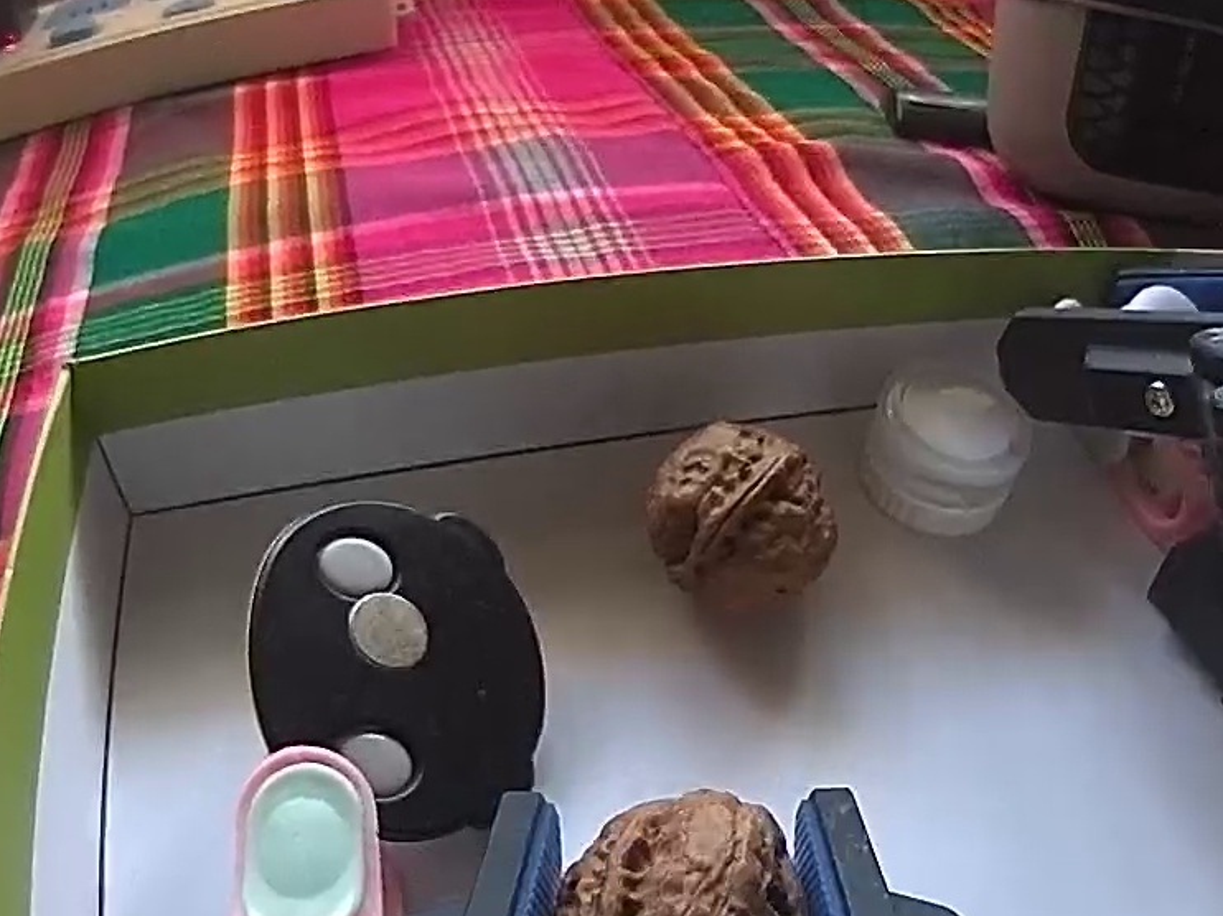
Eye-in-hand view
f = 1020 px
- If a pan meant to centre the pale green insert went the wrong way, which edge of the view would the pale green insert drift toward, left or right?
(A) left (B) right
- (A) left
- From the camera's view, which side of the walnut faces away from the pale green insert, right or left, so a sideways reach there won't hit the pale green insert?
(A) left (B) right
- (B) right
